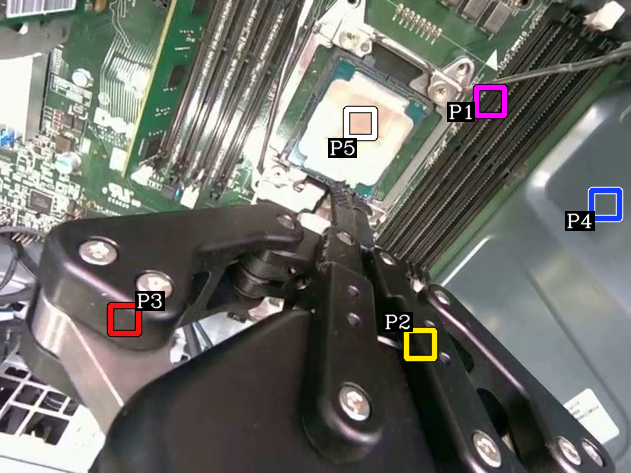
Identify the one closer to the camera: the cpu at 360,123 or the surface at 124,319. the surface at 124,319
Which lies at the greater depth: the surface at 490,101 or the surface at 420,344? the surface at 490,101
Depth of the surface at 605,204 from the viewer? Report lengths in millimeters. 158 mm
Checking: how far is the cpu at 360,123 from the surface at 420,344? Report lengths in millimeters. 118 mm
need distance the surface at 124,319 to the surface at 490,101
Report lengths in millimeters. 174 mm
